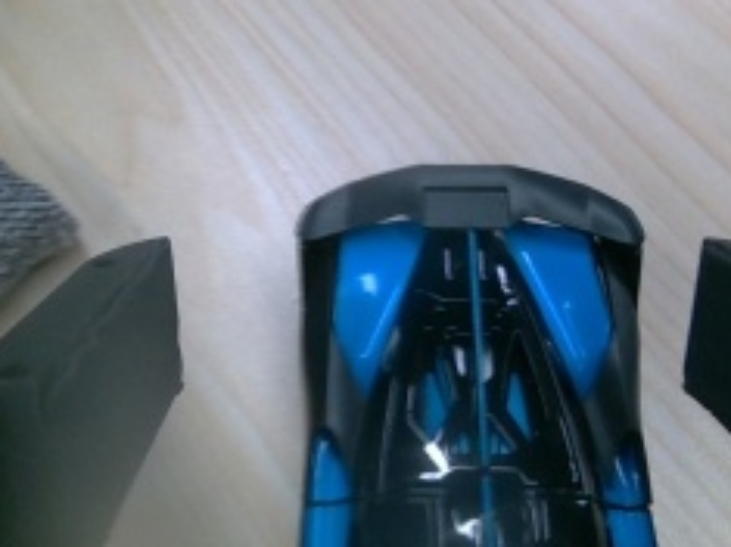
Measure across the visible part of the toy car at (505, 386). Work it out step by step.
Real span ≈ 6.0 cm
Edge pixels: (309, 386), (636, 386)
Span in pixels = 636 − 309 = 327 px
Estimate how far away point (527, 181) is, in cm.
13.7
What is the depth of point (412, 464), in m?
0.116
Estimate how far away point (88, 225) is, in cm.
17.2
